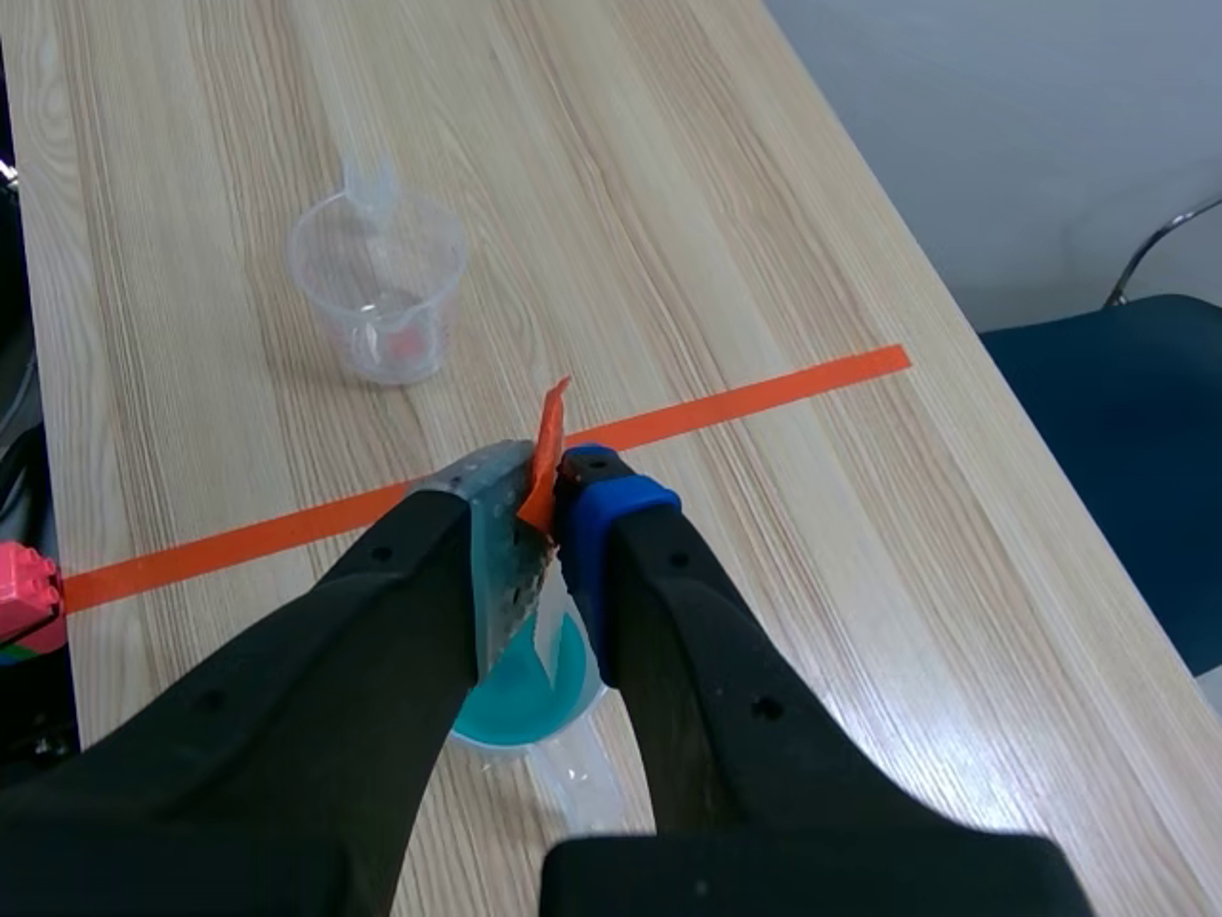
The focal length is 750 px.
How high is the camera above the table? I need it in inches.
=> 16.6
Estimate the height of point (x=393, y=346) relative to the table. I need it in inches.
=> 2.3
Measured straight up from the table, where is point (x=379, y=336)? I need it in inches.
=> 2.7
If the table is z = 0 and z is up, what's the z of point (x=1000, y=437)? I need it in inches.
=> 0.0
